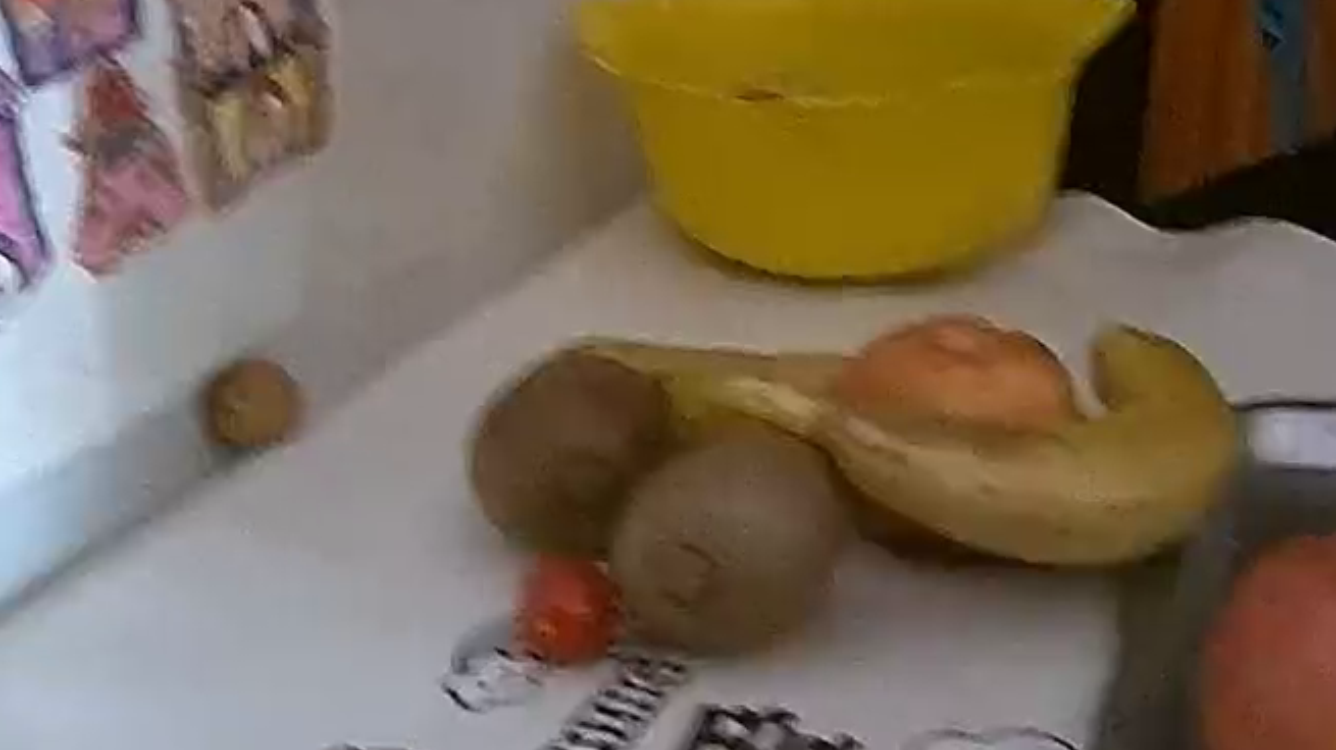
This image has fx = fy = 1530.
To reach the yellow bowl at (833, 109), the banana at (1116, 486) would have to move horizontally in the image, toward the left.
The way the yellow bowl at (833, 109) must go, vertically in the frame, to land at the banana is down.
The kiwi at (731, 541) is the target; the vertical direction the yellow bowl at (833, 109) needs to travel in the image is down.
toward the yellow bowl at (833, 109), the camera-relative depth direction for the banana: farther
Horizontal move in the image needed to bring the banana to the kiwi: left.
